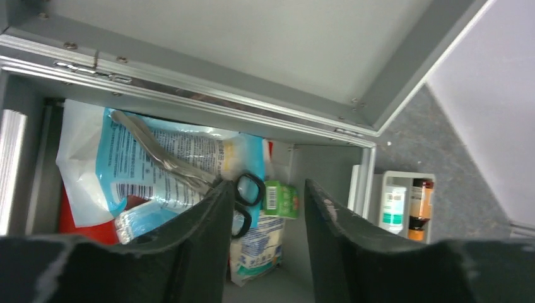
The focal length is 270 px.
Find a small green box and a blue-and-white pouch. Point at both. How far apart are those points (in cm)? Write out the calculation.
Small green box: pixel (282, 198), depth: about 27.7 cm
Blue-and-white pouch: pixel (126, 165), depth: about 20.2 cm
Offset across the image: about 12.5 cm
Depth offset = 27.7 - 20.2 = 7.5 cm
Total distance = sqrt(offset across the image^2 + depth offset^2) = sqrt(12.5^2 + 7.5^2) = 14.6 cm
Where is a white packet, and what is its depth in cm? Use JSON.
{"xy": [259, 249], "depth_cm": 27.3}
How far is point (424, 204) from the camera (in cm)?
43.5
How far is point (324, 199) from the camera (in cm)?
11.0
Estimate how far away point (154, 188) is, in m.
0.21
